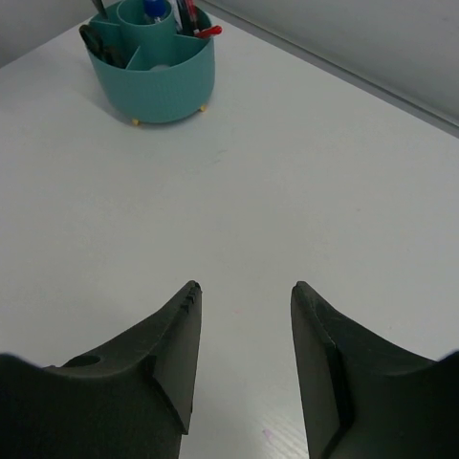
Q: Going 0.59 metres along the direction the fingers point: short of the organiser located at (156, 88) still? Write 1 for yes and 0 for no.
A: 0
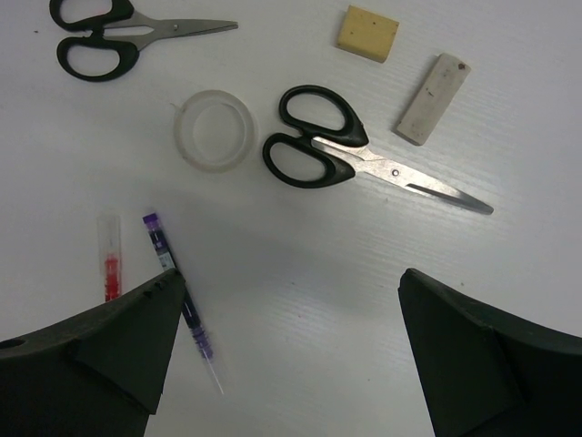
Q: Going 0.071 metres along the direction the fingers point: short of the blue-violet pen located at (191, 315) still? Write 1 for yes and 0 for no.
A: 0
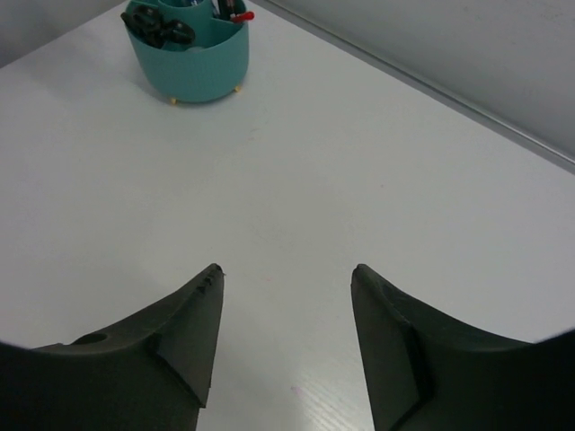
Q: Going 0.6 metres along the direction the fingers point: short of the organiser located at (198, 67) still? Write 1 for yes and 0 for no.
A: 0
